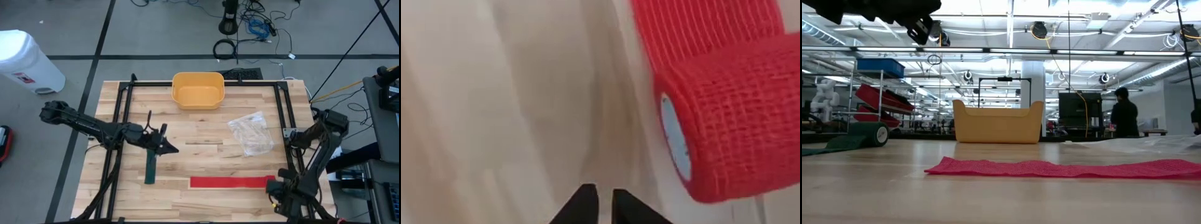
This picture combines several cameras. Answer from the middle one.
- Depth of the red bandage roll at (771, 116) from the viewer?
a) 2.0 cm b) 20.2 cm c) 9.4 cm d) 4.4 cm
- c
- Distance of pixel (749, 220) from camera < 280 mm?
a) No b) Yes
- b
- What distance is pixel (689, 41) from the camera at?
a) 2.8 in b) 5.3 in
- b
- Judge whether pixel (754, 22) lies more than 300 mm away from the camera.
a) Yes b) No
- b
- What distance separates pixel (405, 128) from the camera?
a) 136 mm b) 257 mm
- a
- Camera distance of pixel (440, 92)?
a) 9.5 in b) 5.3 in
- b
